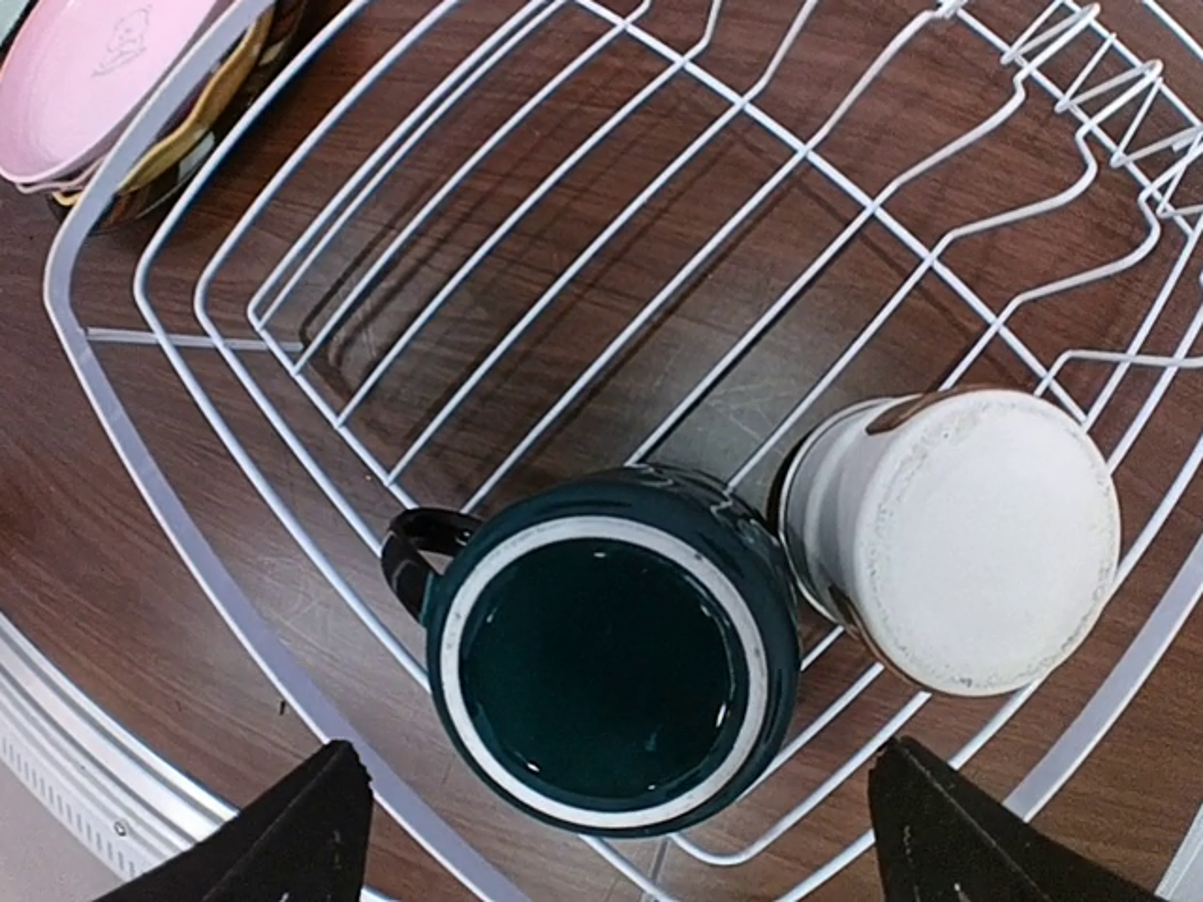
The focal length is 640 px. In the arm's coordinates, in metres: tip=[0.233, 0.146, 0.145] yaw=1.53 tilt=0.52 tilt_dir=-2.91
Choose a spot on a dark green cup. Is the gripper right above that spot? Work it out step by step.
Dark green cup: at (611, 628)
Spot straight below the gripper: (643, 724)
Error right in the image ≈ -0.006 m
Error up in the image ≈ 0.021 m
Image right, in the arm's axes = (cos(yaw), sin(yaw)) = (cos(1.53), sin(1.53)) = (0.041, 0.999)
Image up, in the arm's axes = (-sin(yaw), cos(yaw)) = (-0.999, 0.041)
Move = error right × image right + error up × image up = -0.006 × (0.041, 0.999) + 0.021 × (-0.999, 0.041) = (-0.021, -0.005) m
Target = tip + move = (0.233, 0.146) + (-0.021, -0.005) = (0.212, 0.141) m
Length of the move = √((-0.021)² + (-0.005)²) = 0.022 m
Lined up (within 0.02 m)? 0.022 ≥ 0.02, so no
